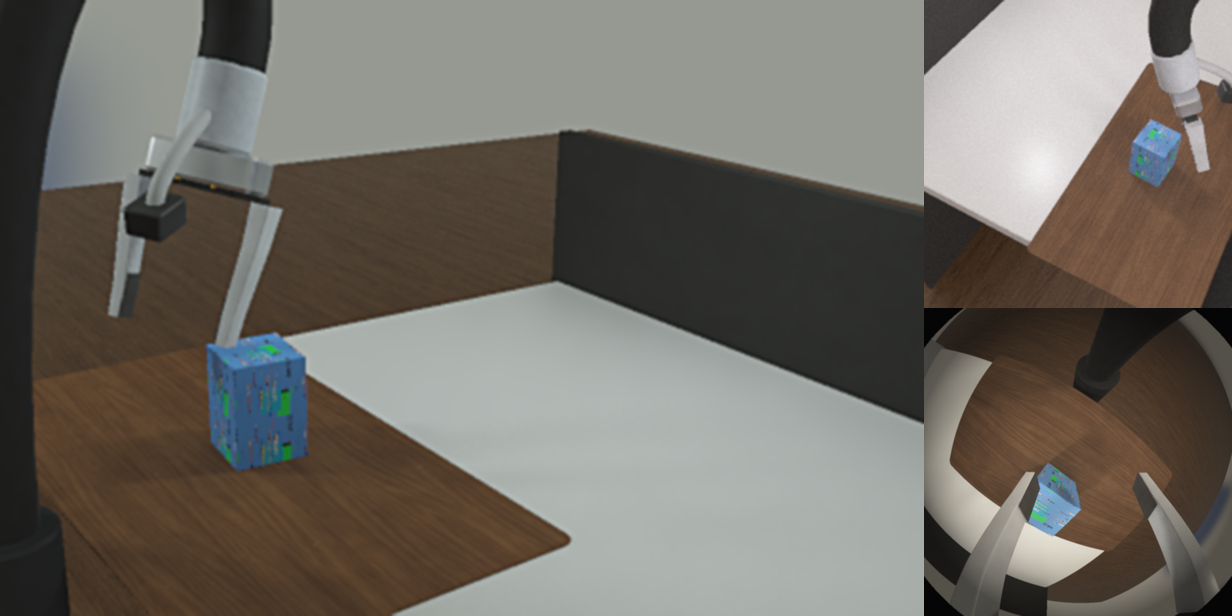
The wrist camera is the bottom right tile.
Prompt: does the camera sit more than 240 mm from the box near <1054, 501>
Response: no

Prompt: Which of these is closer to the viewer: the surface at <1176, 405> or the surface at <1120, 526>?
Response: the surface at <1120, 526>

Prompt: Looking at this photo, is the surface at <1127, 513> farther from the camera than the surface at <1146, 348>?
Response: no

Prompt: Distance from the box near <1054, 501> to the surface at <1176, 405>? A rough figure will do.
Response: approx. 1691 mm

